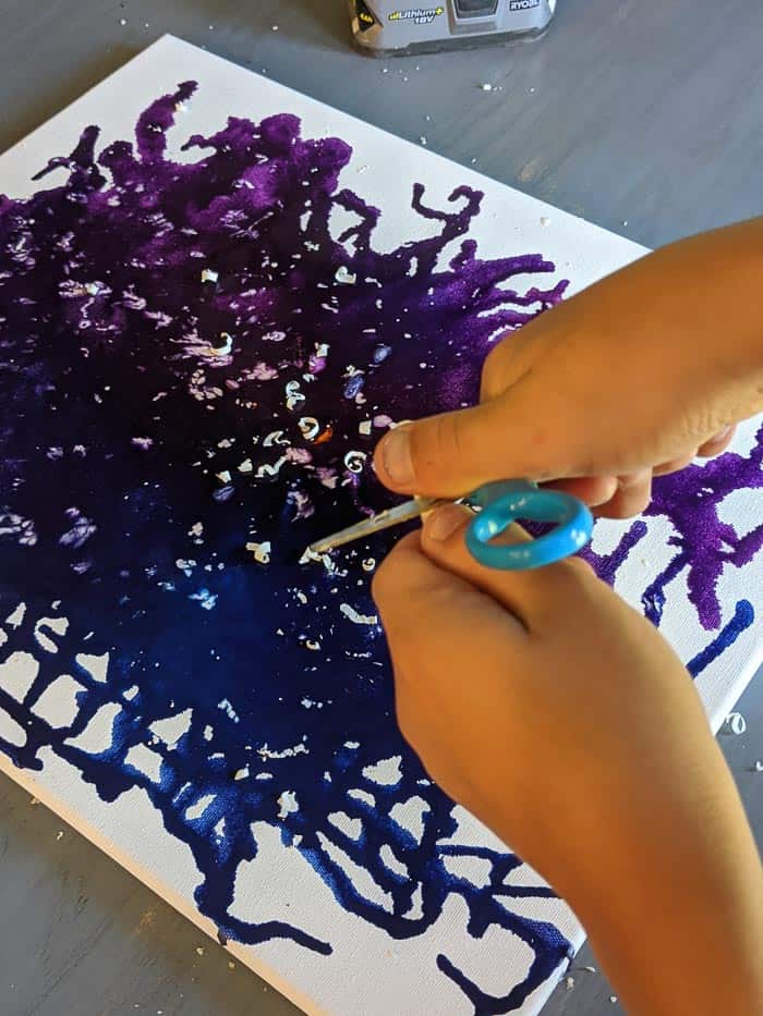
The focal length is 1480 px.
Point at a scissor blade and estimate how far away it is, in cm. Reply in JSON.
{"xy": [375, 524], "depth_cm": 57.3}
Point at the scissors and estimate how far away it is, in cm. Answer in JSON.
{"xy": [494, 524], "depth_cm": 49.0}
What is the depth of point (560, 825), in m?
0.451
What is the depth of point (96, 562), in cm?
68.2
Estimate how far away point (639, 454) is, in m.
0.512
